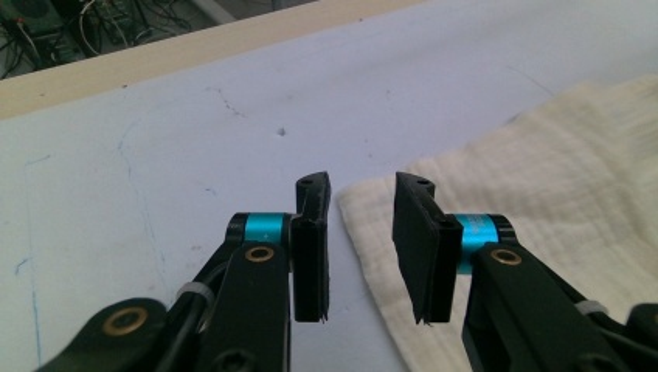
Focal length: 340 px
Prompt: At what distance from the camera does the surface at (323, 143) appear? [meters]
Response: Around 0.214 meters.

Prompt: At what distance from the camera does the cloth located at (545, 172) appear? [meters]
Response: Around 0.206 meters.

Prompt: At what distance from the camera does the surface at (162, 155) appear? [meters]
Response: Around 0.203 meters.

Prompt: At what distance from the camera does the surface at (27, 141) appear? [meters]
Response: Around 0.206 meters.

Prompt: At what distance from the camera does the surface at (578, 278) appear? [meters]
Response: Around 0.168 meters.

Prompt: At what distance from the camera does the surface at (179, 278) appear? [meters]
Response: Around 0.161 meters.

